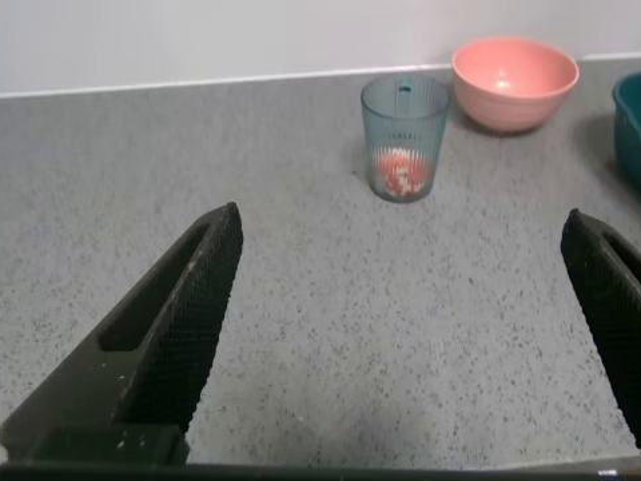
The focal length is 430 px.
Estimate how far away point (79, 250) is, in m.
0.433
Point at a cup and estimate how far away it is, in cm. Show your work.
Location: (403, 136)
Edges: (405, 75), (405, 202)
Span in pixels = 202 - 75 = 127 px
Real span ≈ 13.0 cm
Distance from the camera = focal length × real span / span in pixels = 430 × 13.0 / 127 = 44.0 cm
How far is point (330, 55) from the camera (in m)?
0.642
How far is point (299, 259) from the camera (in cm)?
41.7
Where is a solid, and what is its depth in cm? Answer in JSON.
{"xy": [398, 170], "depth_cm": 43.3}
